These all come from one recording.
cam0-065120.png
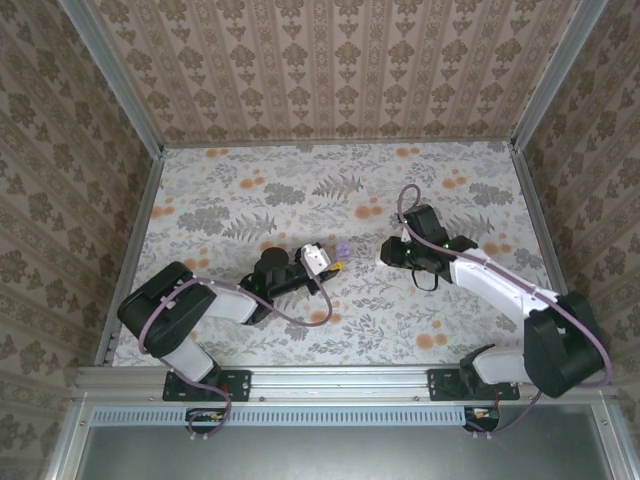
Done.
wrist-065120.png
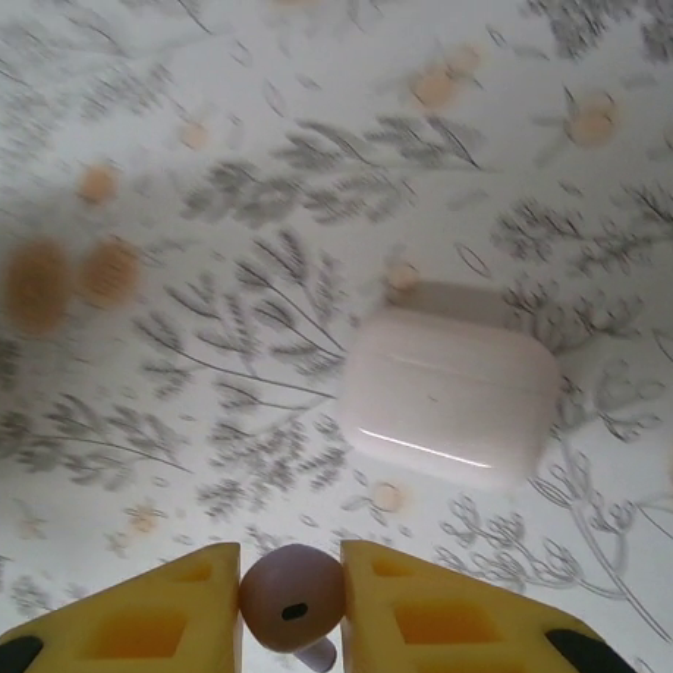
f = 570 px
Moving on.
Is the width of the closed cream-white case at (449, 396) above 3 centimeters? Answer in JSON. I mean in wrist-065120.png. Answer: {"answer": true}
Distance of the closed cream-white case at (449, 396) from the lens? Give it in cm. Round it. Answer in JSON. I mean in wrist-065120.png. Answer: {"answer_cm": 15}
